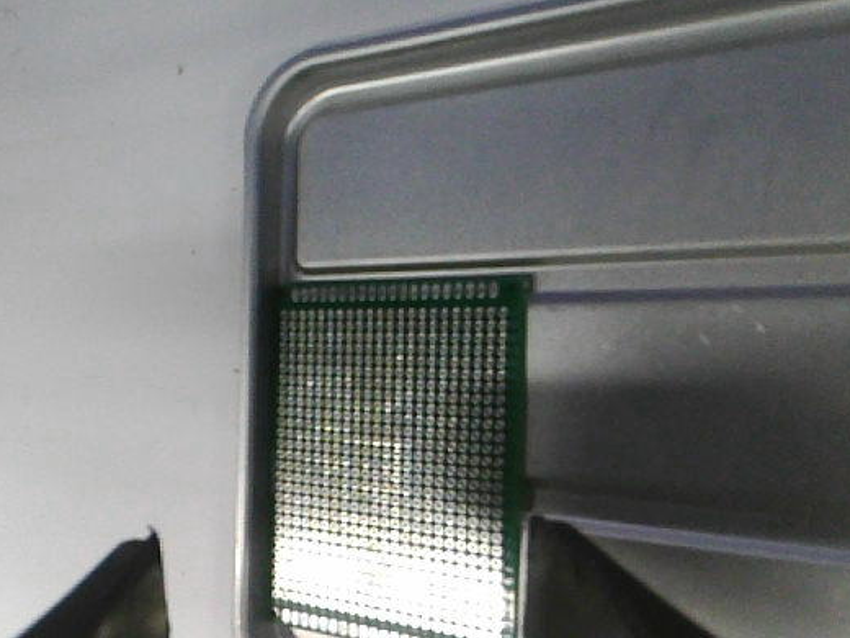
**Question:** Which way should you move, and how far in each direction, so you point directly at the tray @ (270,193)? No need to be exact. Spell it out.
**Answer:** Two centimetres to the left / four centimetres up

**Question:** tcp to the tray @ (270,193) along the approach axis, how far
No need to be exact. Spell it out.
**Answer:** Nine centimetres

